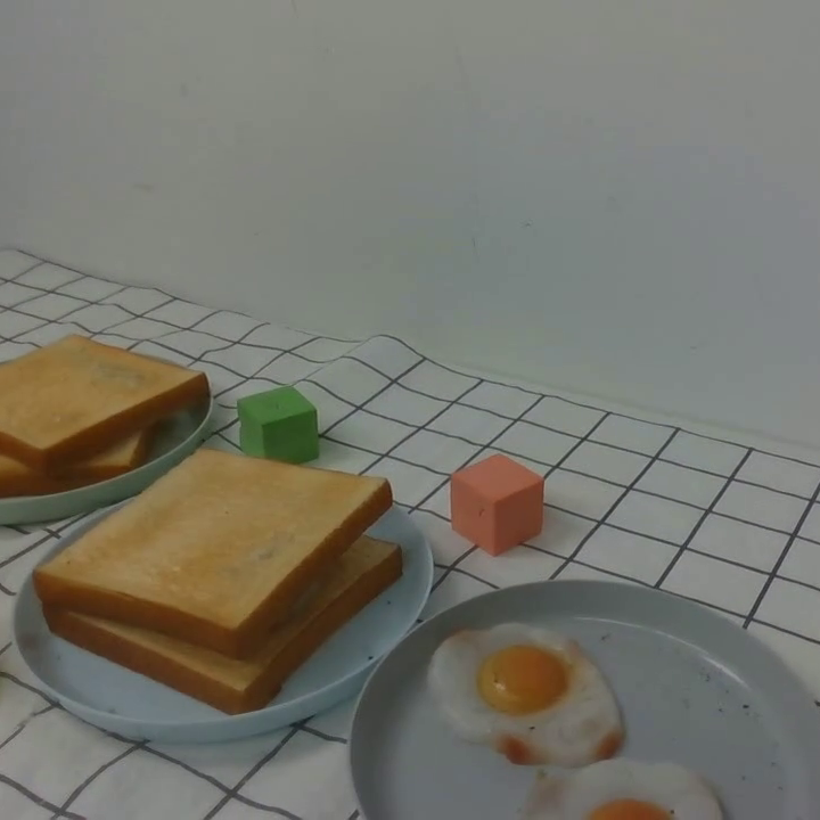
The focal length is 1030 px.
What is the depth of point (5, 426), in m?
0.572
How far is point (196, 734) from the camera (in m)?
0.410
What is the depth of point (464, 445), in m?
0.632
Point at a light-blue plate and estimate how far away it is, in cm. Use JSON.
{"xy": [105, 693], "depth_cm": 44.2}
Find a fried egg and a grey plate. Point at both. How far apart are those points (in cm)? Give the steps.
Fried egg: at (515, 681), depth ≈ 43.7 cm
Grey plate: at (722, 719), depth ≈ 43.3 cm
Offset in the image plane ≈ 8.8 cm
Depth offset = 43.7 - 43.3 = 0.4 cm
Total distance = sqrt(offset in the image plane^2 + depth offset^2) = sqrt(8.8^2 + 0.4^2) = 8.8 cm
